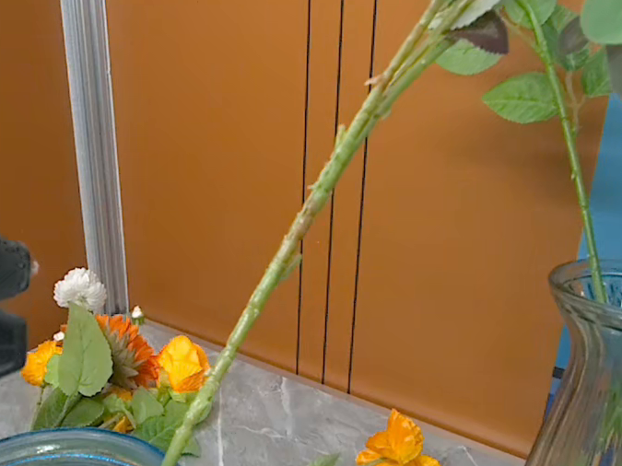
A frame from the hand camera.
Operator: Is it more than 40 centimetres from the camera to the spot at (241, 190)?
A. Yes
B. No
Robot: A
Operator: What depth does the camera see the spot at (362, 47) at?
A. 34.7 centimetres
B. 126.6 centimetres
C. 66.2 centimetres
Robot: C
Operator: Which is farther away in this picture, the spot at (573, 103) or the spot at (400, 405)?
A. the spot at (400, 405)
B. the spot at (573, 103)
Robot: A
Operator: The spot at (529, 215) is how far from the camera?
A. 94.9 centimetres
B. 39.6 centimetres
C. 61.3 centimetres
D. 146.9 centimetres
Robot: C
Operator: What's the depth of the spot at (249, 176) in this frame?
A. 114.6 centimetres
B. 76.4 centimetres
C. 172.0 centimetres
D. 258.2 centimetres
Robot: B
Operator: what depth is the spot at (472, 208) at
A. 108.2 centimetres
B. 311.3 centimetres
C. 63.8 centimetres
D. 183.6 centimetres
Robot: C
